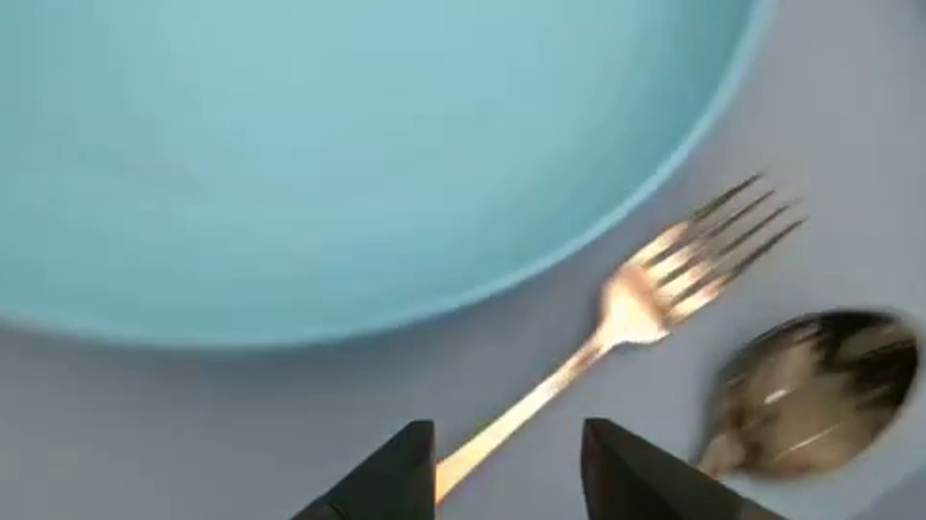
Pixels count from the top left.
need width of the spoon @ 810,385
A. 2.0 cm B. 3.2 cm C. 5.1 cm
C
Measure the spoon @ 810,385 to the fork @ 658,301, straight line.
A. 0.9 cm B. 1.5 cm C. 2.6 cm D. 4.4 cm
D
